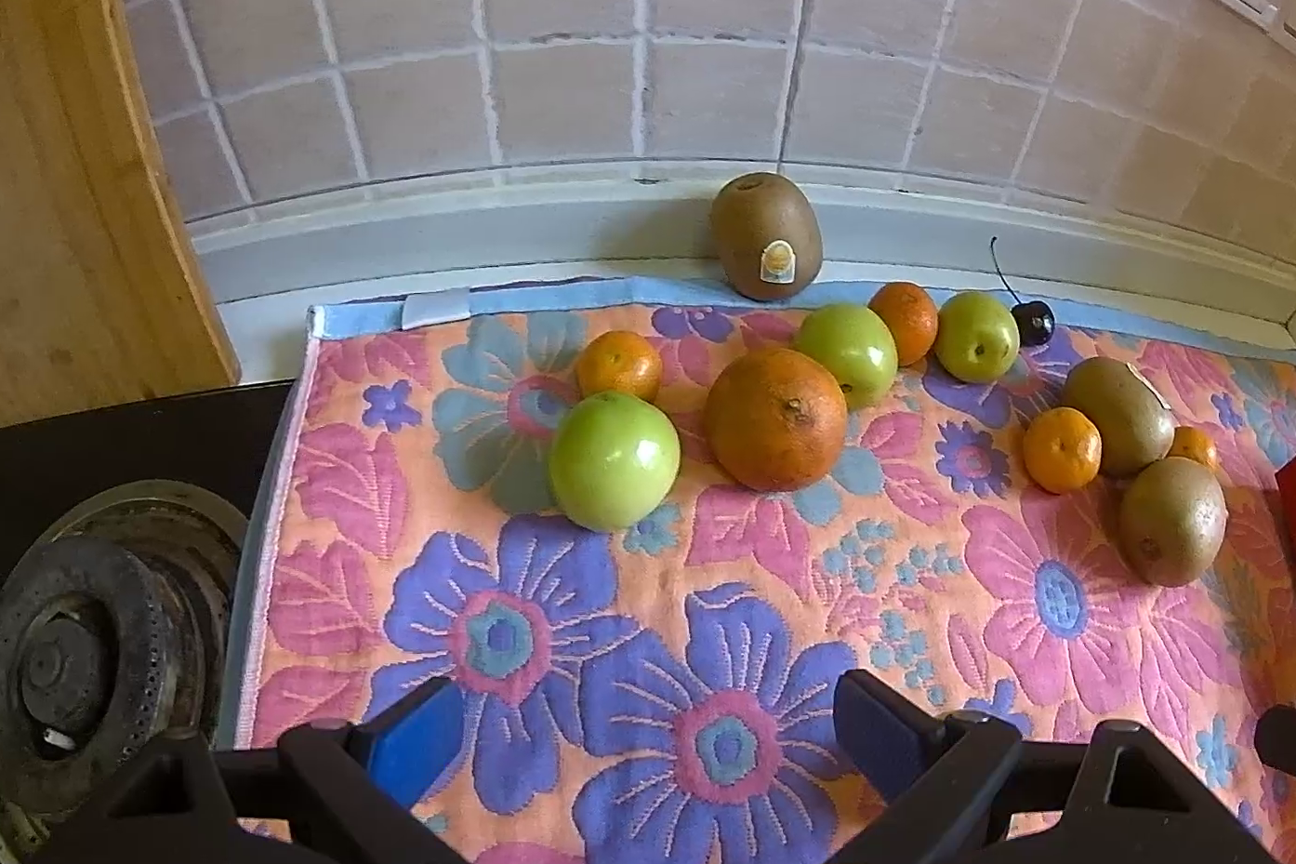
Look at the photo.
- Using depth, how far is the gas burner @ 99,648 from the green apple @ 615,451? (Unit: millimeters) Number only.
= 227
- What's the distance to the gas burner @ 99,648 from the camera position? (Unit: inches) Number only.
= 8.3
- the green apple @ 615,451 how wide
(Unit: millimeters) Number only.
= 49
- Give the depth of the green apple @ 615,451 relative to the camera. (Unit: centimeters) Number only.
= 25.6
